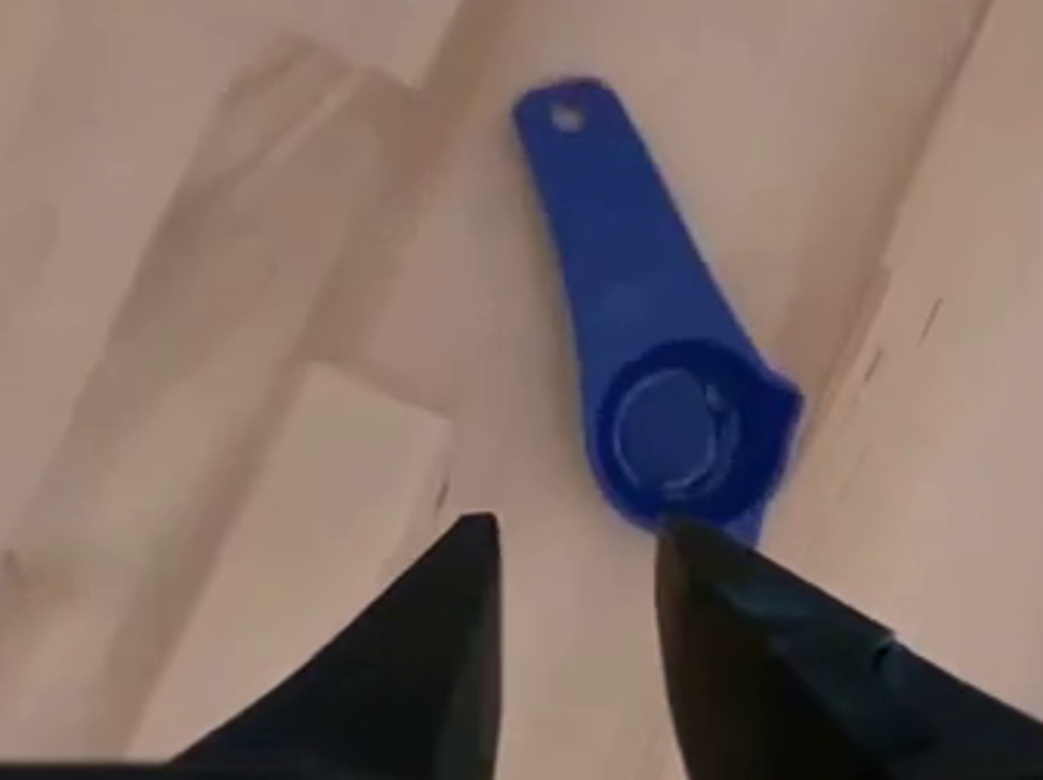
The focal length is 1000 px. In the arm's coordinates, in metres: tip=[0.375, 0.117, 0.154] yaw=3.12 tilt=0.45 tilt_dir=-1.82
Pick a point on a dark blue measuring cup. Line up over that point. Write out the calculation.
Dark blue measuring cup: at (692, 408)
Going straight down, the gripper lands at: (470, 493)
Gap right in the picture: about 0.058 m
Gap up in the picture: about 0.022 m
Picture right, in the arm's axes = (cos(yaw), sin(yaw)) = (cos(3.12), sin(3.12)) = (-1.000, 0.022)
Picture up, in the arm's axes = (-sin(yaw), cos(yaw)) = (-0.022, -1.000)
Move = gap right * picture right + gap up * picture up = 0.058 * (-1.000, 0.022) + 0.022 * (-0.022, -1.000) = (-0.058, -0.021) m
Goal = tip + move = (0.375, 0.117) + (-0.058, -0.021) = (0.317, 0.096) m
Length of the move = sqrt((-0.058)^2 + (-0.021)^2) = 0.062 m
Lined up already (within 0.02 m)? 0.062 >= 0.02, so no
